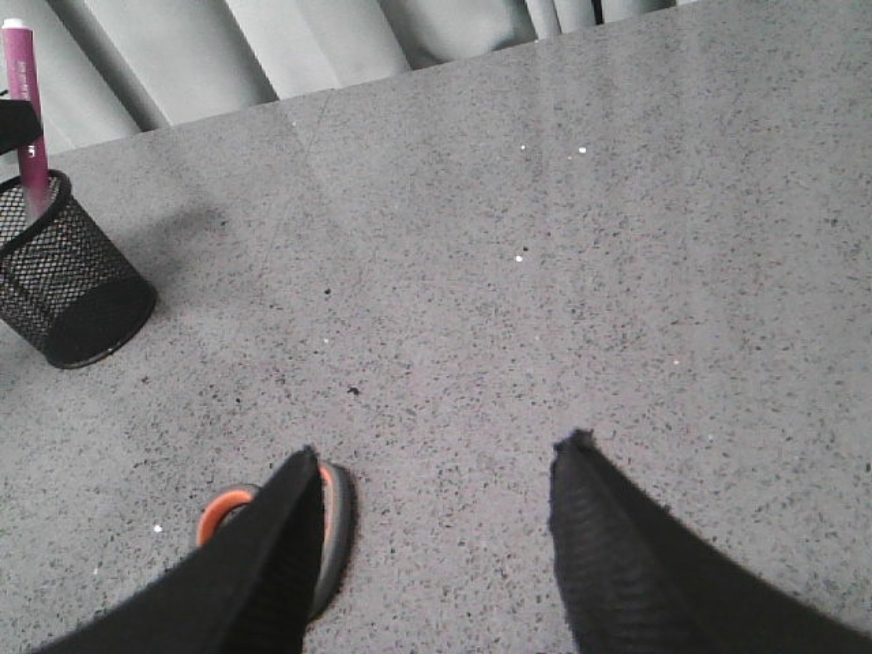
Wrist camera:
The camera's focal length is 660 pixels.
Give the two-axis move, ignoring depth, that centers the gripper on the pink pen. No need to be exact. Don't use digits. Twenty-four centimetres to the left; nine centimetres up.
How far forward, along the gripper's axis, is the pink pen from the tips of the jaws? No need to be exact. Don't use digits. Thirty-three centimetres.
